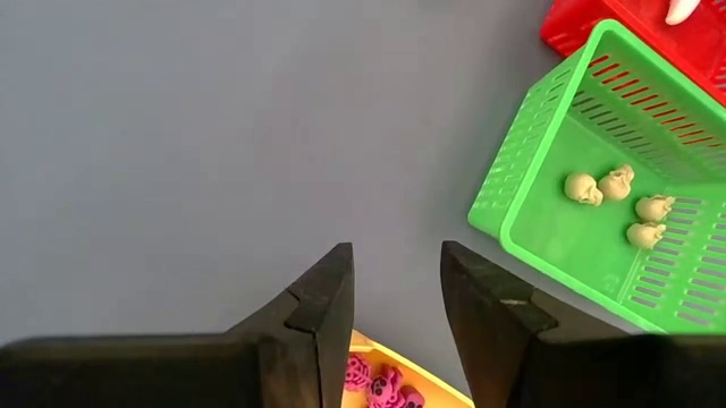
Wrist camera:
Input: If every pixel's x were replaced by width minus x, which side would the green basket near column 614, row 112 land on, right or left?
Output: left
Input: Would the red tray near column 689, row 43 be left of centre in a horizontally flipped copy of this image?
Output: yes
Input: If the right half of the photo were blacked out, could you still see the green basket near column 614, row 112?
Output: no
